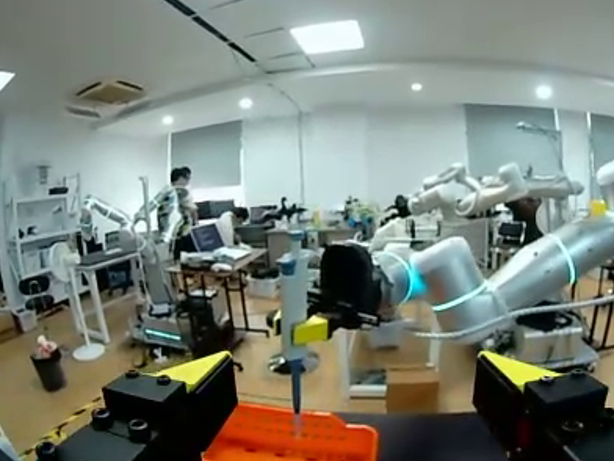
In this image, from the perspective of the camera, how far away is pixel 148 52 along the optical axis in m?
2.54

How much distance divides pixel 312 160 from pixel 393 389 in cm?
395.6

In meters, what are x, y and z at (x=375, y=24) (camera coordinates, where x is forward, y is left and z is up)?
(2.441, -0.531, 1.794)

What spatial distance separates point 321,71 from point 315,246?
2.14 metres

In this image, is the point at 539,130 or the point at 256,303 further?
the point at 256,303

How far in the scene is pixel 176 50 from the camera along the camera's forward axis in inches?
104.37

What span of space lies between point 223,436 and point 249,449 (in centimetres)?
5.8

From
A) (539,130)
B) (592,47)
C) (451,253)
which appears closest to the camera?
(451,253)

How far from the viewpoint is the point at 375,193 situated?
15.946 ft

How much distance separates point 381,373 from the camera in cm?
197.6

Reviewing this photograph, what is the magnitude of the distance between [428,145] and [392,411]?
13.403ft

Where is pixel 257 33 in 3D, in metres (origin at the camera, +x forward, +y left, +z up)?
(2.562, 0.489, 1.732)

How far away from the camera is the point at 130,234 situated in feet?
8.11

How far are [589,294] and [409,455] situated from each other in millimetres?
3566

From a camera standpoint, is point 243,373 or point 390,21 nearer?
point 243,373

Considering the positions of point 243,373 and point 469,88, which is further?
point 469,88

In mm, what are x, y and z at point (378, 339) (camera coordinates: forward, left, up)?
(2282, -504, -793)

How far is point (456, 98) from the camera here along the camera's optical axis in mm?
4285

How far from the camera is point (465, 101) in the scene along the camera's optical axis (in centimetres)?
438.8

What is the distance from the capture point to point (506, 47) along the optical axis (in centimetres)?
256.4

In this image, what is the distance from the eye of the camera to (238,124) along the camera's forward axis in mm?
5142

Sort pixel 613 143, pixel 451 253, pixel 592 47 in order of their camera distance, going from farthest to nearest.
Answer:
pixel 613 143, pixel 592 47, pixel 451 253

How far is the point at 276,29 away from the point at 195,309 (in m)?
2.46
